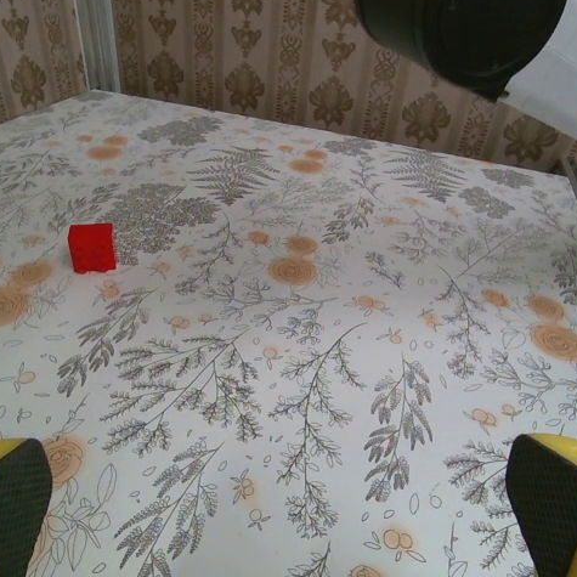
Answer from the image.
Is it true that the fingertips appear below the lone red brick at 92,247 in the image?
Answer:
Yes.
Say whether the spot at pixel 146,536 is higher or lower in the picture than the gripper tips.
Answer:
The spot at pixel 146,536 is lower in the picture.
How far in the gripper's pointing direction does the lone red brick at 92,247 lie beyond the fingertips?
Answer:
About 10.3 inches.
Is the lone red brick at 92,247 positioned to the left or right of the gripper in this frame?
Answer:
The answer is left.
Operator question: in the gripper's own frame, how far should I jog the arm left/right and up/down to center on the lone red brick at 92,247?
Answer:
You'd move 5.3 inches to the left and 2.2 inches down.
